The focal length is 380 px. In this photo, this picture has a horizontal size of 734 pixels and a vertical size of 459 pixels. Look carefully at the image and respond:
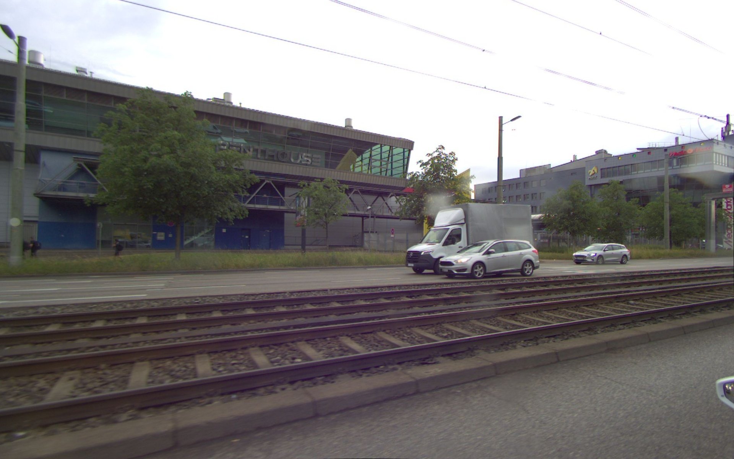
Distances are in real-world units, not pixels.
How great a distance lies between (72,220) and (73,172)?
435cm

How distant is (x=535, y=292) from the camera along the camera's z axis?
32.3 feet

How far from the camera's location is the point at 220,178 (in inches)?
856

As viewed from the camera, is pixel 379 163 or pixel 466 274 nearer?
pixel 466 274

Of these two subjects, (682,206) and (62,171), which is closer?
(62,171)

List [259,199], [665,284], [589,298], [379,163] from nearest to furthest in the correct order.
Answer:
1. [589,298]
2. [665,284]
3. [259,199]
4. [379,163]

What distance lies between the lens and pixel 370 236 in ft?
149

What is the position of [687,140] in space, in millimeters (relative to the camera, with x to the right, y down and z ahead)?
(65115, -18012, 77241)

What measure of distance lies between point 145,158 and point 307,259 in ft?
33.3

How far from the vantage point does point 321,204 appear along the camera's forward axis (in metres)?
25.1

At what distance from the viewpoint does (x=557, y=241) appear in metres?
54.0

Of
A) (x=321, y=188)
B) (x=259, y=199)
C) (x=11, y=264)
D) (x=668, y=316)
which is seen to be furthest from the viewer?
(x=259, y=199)

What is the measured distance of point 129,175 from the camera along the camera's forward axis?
736 inches

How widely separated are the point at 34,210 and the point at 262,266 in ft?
97.6

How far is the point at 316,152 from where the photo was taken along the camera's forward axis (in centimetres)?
4685

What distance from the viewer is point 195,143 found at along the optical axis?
22.6 m

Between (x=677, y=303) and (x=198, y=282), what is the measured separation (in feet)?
42.9

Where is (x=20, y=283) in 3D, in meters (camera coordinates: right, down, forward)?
(-12.28, 1.72, 13.22)

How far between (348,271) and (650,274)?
12733 mm

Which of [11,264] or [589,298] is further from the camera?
[11,264]

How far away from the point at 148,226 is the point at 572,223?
42.0 m

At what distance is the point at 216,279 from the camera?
539 inches

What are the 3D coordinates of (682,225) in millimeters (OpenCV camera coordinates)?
(36560, -808, 44033)
